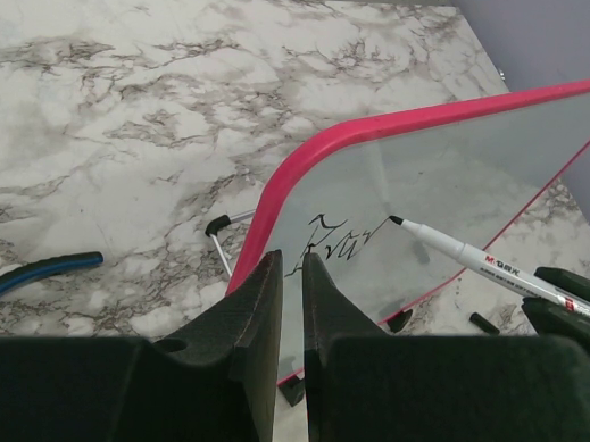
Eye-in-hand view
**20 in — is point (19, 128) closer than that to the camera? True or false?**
true

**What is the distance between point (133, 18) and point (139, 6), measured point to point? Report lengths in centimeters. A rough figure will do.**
2 cm

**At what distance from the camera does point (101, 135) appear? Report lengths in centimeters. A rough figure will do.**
40 cm

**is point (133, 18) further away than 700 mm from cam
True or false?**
false

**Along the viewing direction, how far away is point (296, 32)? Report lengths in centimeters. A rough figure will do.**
57 cm

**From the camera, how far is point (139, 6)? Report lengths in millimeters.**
470 mm

